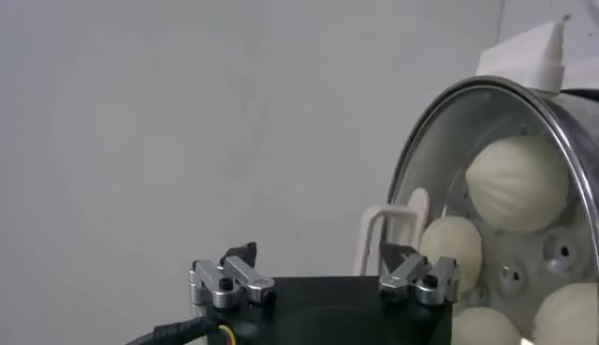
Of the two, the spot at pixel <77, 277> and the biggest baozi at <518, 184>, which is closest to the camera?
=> the biggest baozi at <518, 184>
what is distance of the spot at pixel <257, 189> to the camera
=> 0.585 m
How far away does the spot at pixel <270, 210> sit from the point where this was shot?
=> 0.588 m
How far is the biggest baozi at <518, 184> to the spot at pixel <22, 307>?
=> 0.848 m
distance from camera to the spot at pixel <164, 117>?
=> 0.574 m
